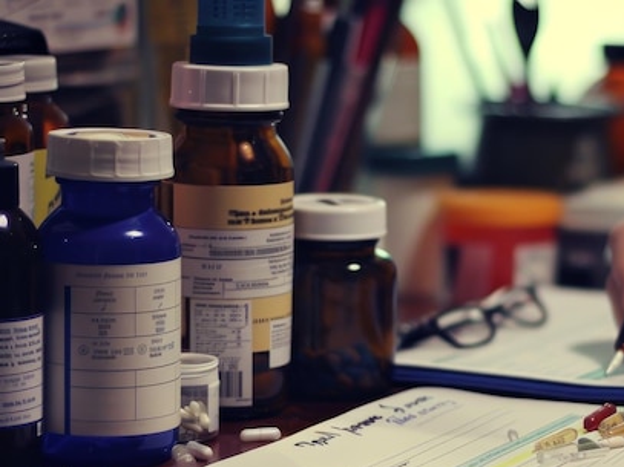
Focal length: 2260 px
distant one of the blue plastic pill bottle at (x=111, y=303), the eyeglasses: The eyeglasses.
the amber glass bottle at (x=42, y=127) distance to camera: 87.7 centimetres.
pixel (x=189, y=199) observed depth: 86.7 centimetres.
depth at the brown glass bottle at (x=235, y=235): 86.9 centimetres.
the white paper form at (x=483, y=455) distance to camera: 85.0 centimetres.
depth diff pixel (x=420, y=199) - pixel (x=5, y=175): 47.1 centimetres.
